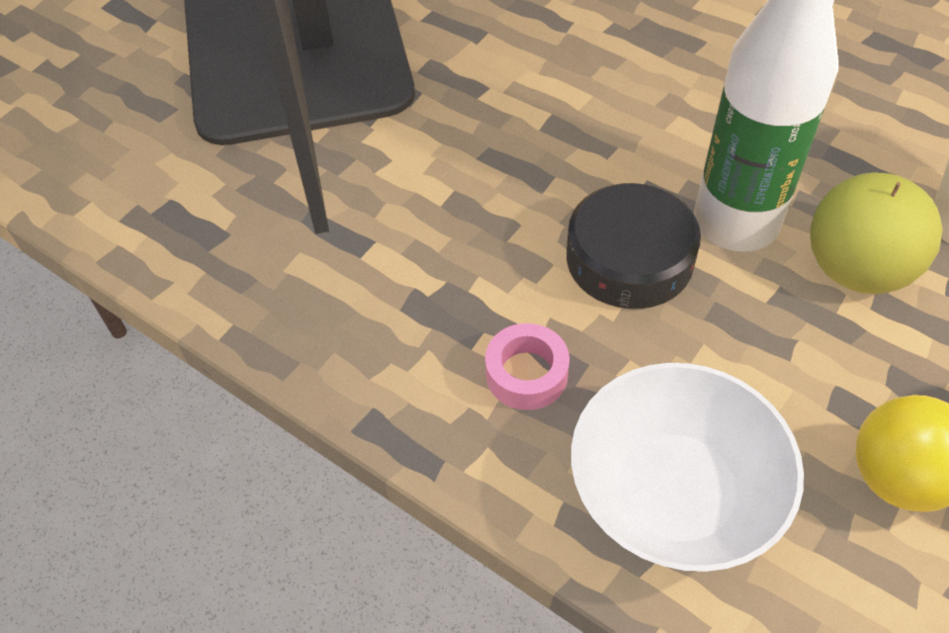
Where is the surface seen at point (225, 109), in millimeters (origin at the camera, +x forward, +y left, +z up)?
(725, 189, 157)

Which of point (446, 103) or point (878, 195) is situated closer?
point (878, 195)

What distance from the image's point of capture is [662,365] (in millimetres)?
551

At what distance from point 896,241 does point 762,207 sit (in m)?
0.082

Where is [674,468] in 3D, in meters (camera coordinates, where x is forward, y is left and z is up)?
(0.549, -0.115, -0.087)

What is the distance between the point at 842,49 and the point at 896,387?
0.312m

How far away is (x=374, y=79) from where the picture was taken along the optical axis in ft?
2.425

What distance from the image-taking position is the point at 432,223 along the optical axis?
0.667m

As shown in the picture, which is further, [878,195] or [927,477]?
[878,195]

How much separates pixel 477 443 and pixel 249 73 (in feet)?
1.205

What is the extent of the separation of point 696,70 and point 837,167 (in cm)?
13.8

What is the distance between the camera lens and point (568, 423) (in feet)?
1.879

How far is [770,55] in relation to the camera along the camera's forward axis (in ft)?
1.718

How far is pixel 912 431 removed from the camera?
496mm

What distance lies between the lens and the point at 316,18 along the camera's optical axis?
73.9 cm

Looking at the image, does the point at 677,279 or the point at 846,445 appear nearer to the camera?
the point at 846,445

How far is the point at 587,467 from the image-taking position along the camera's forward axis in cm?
53.0
